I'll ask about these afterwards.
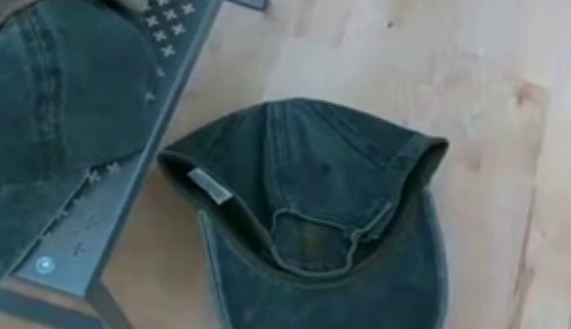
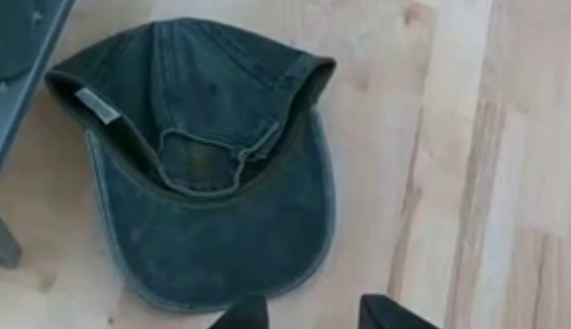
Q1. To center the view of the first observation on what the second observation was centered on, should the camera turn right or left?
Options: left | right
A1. right

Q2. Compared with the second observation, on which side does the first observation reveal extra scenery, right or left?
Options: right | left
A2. left

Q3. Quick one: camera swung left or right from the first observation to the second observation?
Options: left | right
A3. right

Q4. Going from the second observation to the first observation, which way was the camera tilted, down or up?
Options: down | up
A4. up

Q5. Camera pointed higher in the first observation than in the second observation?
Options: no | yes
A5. yes

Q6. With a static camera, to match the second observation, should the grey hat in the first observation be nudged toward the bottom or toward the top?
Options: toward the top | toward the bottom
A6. toward the top

